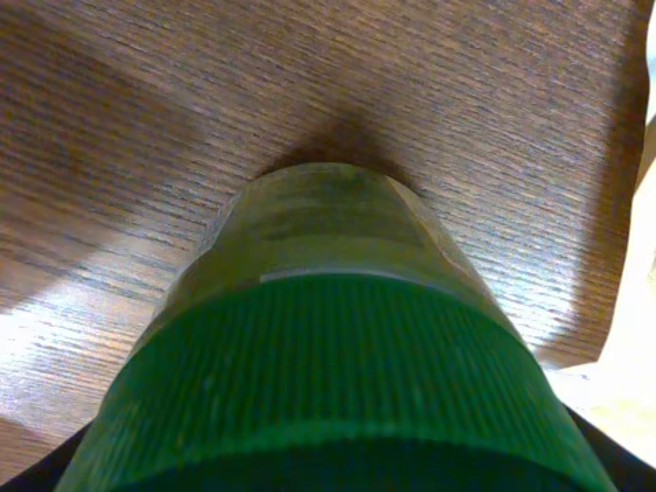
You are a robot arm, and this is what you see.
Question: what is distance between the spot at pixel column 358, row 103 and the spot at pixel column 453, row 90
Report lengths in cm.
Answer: 2.3 cm

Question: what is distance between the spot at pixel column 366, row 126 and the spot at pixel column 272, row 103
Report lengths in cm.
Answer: 2.3 cm

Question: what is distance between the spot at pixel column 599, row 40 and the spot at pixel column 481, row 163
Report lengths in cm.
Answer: 3.8 cm

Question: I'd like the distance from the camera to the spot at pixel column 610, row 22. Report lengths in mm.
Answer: 98 mm

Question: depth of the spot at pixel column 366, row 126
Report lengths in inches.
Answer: 4.2 in

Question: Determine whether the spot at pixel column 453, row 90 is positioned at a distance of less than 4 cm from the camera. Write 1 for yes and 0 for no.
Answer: 0

